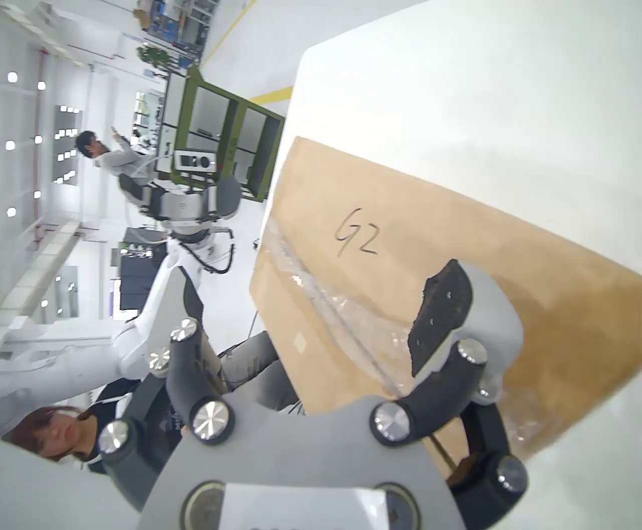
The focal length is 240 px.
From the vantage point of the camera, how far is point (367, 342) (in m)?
0.178

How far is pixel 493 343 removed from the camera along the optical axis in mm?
70

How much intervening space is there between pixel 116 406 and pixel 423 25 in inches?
52.89

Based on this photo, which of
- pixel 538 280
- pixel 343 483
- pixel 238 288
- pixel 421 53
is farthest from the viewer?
pixel 238 288

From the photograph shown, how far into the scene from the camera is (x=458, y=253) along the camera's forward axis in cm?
12.9

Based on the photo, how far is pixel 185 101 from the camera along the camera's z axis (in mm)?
1399

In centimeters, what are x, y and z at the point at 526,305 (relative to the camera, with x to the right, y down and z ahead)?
(9.7, 2.2, 10.3)

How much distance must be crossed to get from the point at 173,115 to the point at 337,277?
2.047m

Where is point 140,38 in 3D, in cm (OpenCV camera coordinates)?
(-361.6, -459.7, 454.4)

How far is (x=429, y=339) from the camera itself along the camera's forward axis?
0.268ft

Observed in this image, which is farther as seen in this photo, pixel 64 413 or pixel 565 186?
pixel 64 413

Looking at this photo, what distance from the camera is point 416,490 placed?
0.148ft

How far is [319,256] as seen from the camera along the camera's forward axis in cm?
23.0

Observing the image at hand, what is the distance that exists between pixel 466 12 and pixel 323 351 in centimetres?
44.8

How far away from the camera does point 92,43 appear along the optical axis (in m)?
4.398

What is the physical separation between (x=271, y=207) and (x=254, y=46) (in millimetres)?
3499

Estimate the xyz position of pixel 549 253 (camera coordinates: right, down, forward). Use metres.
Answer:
(0.102, -0.002, 0.097)

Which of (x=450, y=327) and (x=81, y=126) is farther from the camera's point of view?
(x=81, y=126)

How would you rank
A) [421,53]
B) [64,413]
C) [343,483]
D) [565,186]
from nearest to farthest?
[343,483] < [565,186] < [421,53] < [64,413]

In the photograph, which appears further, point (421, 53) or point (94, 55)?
point (94, 55)

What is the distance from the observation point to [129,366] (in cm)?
48.3

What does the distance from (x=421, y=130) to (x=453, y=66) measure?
0.084 metres
